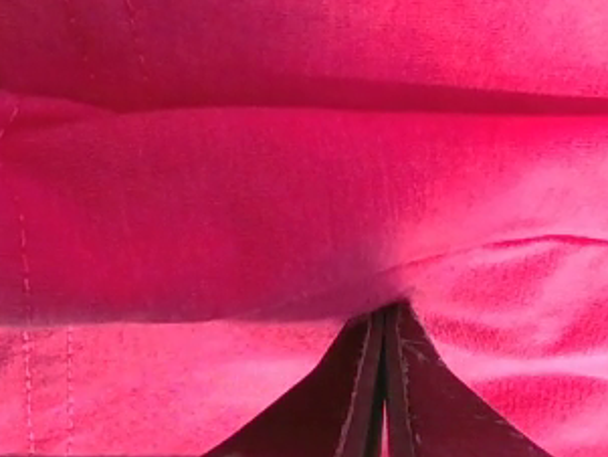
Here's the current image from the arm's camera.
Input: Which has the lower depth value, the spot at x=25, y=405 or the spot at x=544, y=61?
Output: the spot at x=544, y=61
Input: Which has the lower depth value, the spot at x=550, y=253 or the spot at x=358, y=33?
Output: the spot at x=358, y=33
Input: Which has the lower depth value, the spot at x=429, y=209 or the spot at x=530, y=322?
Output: the spot at x=429, y=209
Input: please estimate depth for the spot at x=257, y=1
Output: 4.1 in
